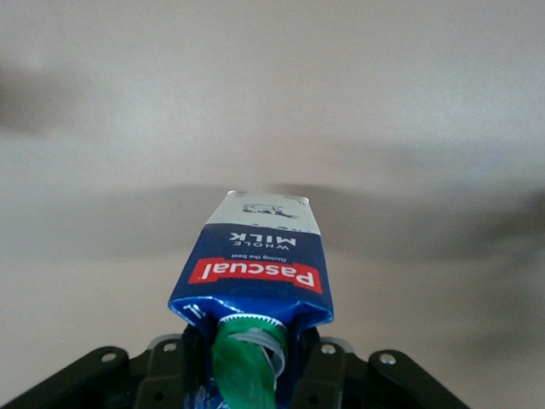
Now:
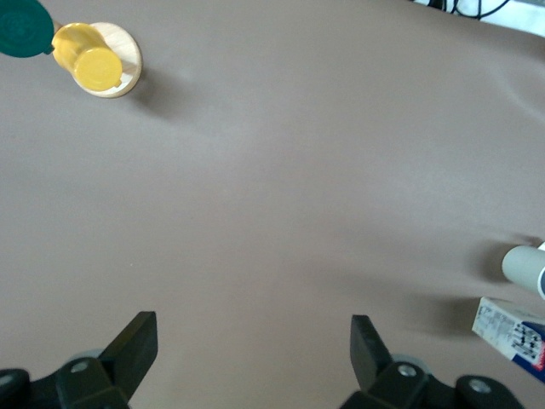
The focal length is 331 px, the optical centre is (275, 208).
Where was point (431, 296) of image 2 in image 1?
[475, 284]
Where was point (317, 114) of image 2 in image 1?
[247, 67]
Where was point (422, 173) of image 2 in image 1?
[428, 114]
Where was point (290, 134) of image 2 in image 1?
[217, 108]
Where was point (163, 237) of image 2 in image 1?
[89, 295]
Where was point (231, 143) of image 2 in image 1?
[136, 145]
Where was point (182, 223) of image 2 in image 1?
[108, 272]
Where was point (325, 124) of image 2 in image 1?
[264, 79]
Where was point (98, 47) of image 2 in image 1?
out of view
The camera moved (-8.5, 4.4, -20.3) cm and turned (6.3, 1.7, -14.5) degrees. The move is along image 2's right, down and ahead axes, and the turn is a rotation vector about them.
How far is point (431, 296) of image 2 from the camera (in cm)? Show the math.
Same point in image 1: (475, 284)
Lens distortion: small
Without the rotation = (475, 284) rotated by (-6.3, -1.7, 14.5) degrees = (439, 370)
Parallax in y = 370 − 296 = 74 px
Pixels from centre = 370 − 208 = 162 px
Depth = (focal length × move down − pixels from centre × move ahead) ÷ parallax = (331 × 4.4 − 162 × (-20.3)) ÷ 74 = (1456.4 − (-3288.6)) ÷ 74 = 4745 ÷ 74 = 64.1 cm
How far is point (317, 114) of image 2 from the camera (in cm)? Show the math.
Same point in image 1: (247, 67)
Lens distortion: small
Without the rotation = (247, 67) rotated by (-6.3, -1.7, 14.5) degrees = (269, 104)
Parallax in x = 269 − 317 = -48 px
Pixels from centre = 269 − 275 = -6 px
Depth = (focal length × move right − pixels from centre × move ahead) ÷ parallax = (331 × (-8.5) − (-6) × (-20.3)) ÷ (-48) = (-2813.5 − 121.8) ÷ (-48) = -2935.3 ÷ (-48) = 61.2 cm
